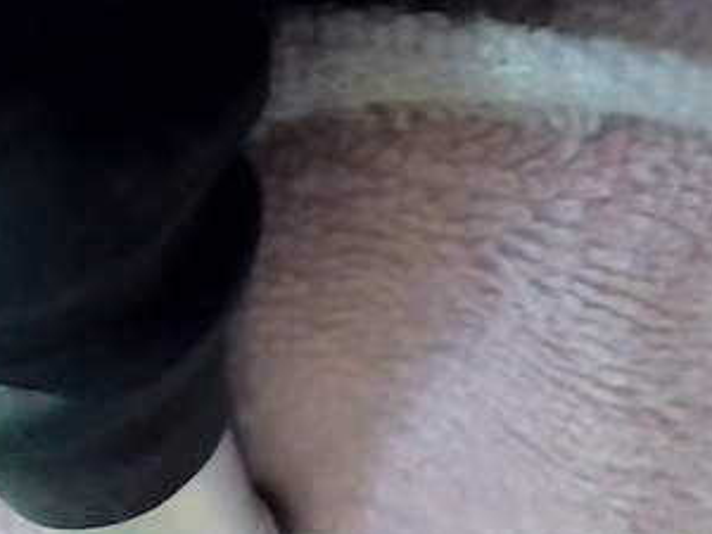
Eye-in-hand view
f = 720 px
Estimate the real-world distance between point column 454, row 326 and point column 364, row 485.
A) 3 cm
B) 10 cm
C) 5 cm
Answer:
A
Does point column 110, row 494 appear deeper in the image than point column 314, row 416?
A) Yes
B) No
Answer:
B
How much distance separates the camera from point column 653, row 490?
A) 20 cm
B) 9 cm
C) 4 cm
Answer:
B
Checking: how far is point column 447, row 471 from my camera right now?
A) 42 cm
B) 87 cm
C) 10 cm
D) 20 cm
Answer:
C
